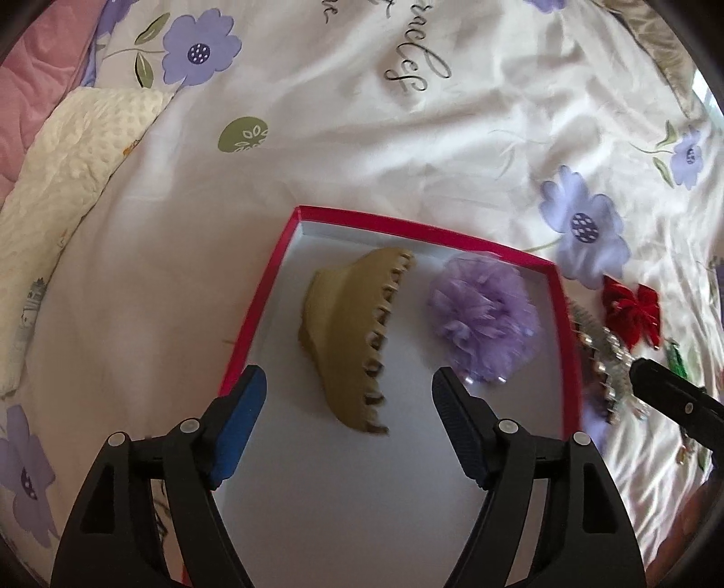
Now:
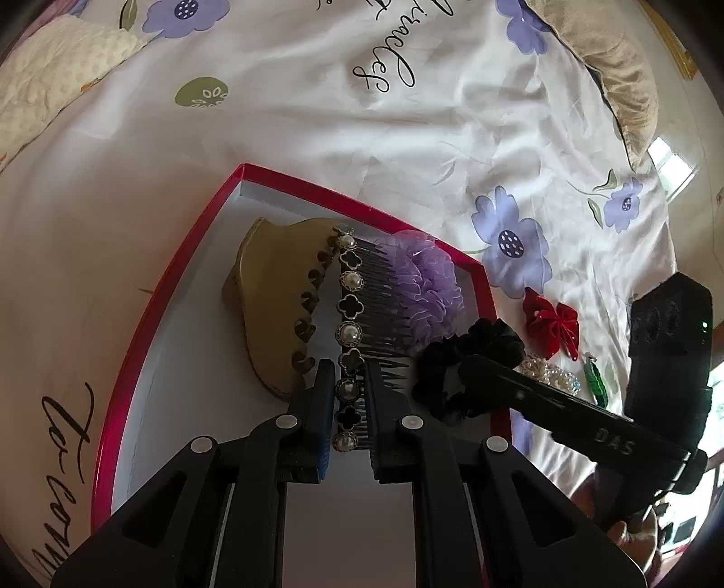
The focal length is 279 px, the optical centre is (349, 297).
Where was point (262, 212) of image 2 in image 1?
[325, 250]
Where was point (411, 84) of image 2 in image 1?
[447, 75]
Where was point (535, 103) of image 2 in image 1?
[576, 65]
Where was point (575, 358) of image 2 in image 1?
[657, 346]
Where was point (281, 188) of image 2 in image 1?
[340, 222]
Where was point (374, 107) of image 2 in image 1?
[418, 109]
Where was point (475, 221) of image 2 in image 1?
[544, 211]
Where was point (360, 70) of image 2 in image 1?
[392, 73]
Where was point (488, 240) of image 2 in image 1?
[560, 229]
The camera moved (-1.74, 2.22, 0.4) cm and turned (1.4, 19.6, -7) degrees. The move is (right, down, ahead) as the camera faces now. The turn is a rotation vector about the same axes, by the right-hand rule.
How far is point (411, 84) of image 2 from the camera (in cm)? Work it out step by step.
Same point in image 1: (447, 75)
Lens distortion: too large to triangulate
Estimated depth ≈ 26.2 cm
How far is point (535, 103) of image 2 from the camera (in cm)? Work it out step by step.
Same point in image 1: (576, 65)
Lens distortion: too large to triangulate
Estimated depth ≈ 27.3 cm
